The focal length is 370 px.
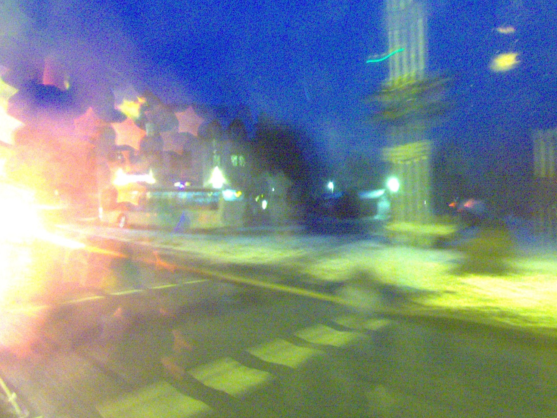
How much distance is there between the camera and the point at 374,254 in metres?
11.6

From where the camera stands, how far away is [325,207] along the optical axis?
160ft

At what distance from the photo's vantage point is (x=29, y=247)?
46.2 feet

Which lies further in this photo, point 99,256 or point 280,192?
point 280,192

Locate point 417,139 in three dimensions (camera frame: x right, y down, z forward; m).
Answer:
(2.17, -1.05, 5.68)

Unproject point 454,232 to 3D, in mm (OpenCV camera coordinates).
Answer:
(6619, 854, 13664)

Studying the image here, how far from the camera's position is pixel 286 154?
98.5 feet

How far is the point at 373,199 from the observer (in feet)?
172

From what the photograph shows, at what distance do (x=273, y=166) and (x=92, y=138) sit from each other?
1039 inches

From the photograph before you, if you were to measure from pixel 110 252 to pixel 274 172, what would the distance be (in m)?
17.4

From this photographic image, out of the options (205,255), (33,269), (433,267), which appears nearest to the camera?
(433,267)

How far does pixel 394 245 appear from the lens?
14399 millimetres

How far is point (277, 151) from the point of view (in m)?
28.7

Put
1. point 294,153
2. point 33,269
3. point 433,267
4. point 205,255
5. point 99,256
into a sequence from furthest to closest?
1. point 294,153
2. point 99,256
3. point 205,255
4. point 33,269
5. point 433,267

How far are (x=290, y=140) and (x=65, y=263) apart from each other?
831 inches

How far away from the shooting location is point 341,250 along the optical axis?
1317cm

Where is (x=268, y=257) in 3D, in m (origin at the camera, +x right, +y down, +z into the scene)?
(-0.27, 1.33, 10.56)

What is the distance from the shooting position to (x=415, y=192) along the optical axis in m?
75.1

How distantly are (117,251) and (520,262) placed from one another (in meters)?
11.2

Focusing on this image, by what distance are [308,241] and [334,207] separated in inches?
1213

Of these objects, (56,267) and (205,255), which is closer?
(56,267)

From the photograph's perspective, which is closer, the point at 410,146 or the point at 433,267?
the point at 410,146

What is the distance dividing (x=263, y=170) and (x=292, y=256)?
2004 centimetres
